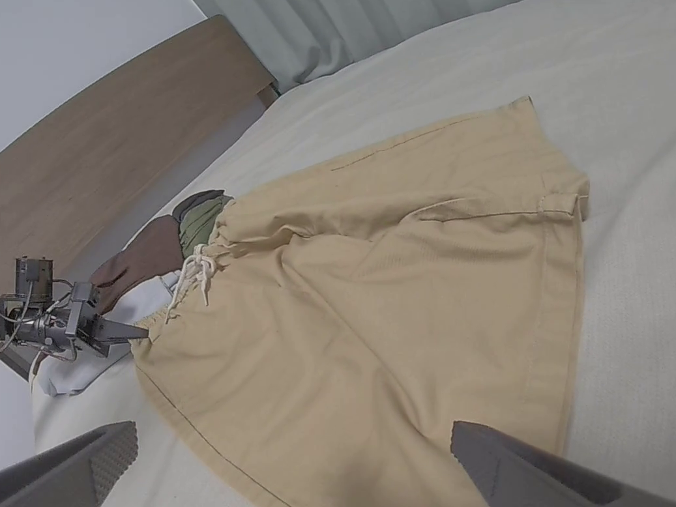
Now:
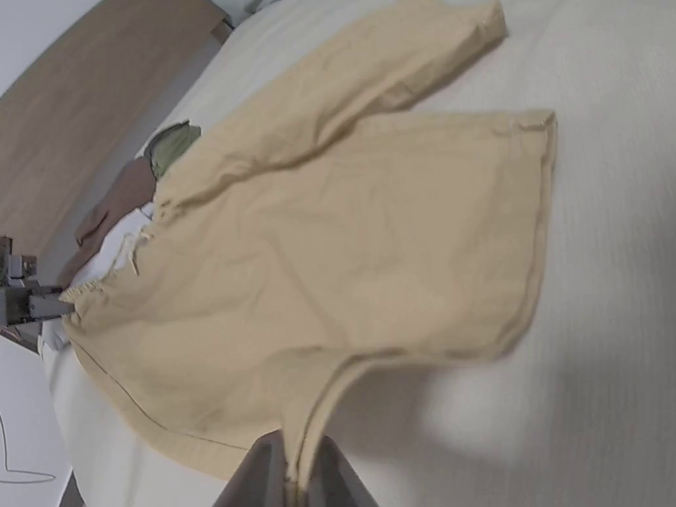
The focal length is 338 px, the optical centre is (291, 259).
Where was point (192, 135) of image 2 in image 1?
[226, 205]
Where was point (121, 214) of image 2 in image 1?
[141, 275]
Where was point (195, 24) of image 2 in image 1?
[243, 84]
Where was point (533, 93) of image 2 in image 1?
[599, 296]
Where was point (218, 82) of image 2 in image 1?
[258, 153]
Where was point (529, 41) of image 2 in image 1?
[601, 225]
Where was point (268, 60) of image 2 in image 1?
[313, 147]
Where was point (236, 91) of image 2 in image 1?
[277, 172]
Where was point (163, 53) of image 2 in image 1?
[208, 107]
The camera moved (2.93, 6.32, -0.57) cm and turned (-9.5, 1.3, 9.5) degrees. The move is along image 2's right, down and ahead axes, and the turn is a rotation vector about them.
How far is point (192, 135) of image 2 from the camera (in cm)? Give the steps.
In image 1: (226, 205)
Lens distortion: too large to triangulate
Depth ≈ 61.9 cm
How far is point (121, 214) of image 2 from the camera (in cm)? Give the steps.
In image 1: (141, 275)
Lens distortion: too large to triangulate
Depth ≈ 55.6 cm
